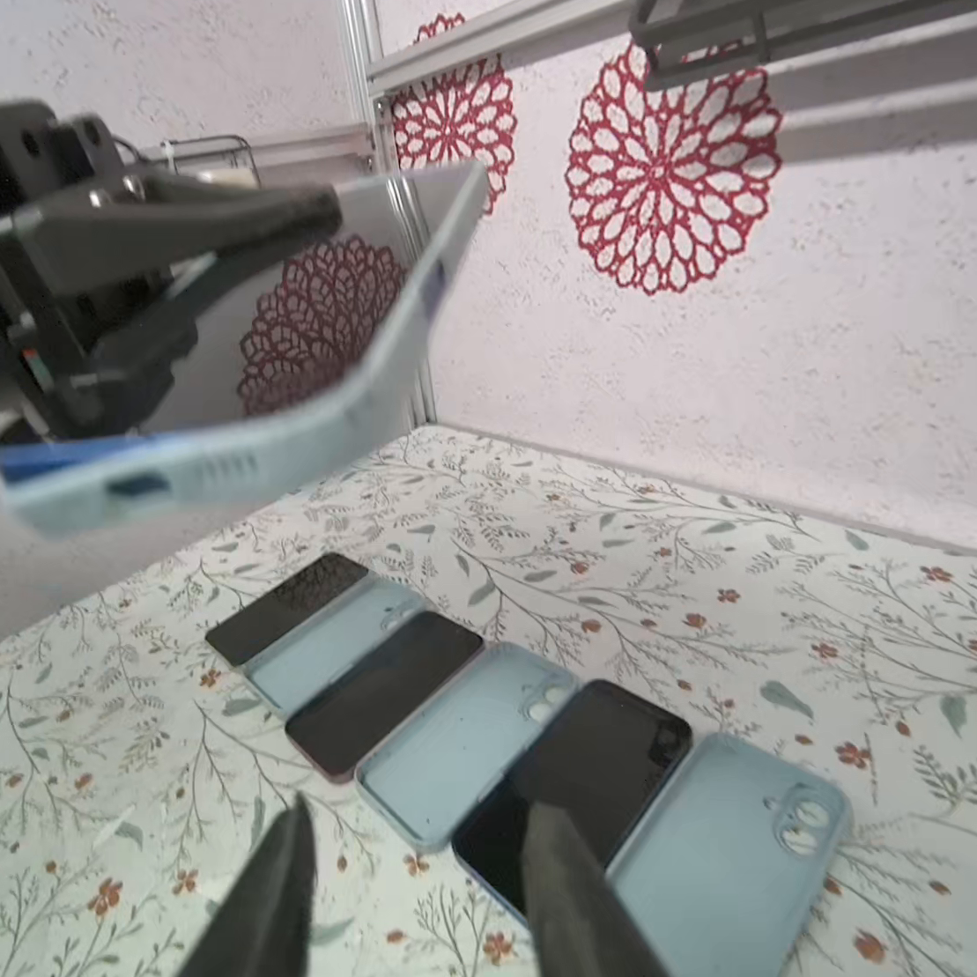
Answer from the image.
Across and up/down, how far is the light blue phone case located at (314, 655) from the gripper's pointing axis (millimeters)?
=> left by 91 millimeters and down by 226 millimeters
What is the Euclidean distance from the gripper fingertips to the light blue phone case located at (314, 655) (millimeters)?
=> approximately 401 millimeters
